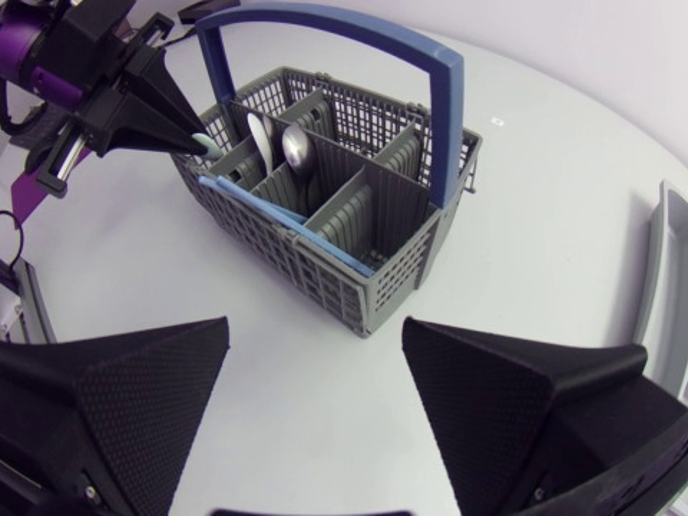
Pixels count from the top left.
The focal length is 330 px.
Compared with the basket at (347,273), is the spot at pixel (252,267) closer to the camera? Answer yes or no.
no
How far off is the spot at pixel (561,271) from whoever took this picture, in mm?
~282 millimeters
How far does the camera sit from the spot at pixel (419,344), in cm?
~9.9 centimeters
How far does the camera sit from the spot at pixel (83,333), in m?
~0.280 meters
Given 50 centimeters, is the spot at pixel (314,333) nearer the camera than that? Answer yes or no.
yes
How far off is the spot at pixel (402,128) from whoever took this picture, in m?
~0.269 meters
